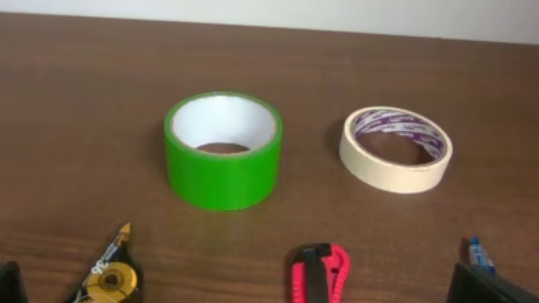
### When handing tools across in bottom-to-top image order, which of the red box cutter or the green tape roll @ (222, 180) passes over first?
the red box cutter

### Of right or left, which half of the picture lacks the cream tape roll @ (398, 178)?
left

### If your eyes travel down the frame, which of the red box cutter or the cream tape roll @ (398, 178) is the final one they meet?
the red box cutter

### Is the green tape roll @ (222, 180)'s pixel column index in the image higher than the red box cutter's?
no

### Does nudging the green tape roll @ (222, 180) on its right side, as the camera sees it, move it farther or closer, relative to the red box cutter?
farther

